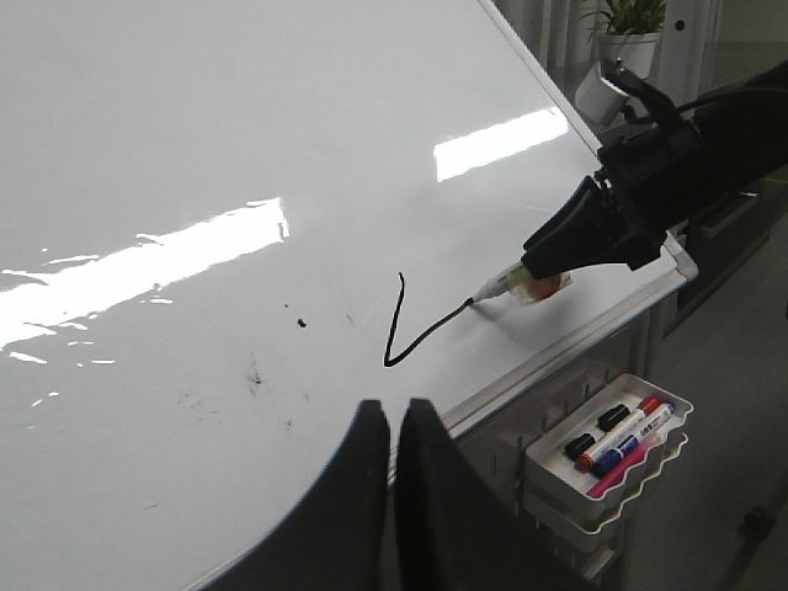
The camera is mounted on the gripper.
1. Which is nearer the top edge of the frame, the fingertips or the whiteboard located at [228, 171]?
the whiteboard located at [228, 171]
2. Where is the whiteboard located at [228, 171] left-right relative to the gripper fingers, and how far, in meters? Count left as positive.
0.118
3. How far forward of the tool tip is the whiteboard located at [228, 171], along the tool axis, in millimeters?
352
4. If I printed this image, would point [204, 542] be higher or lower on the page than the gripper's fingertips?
lower
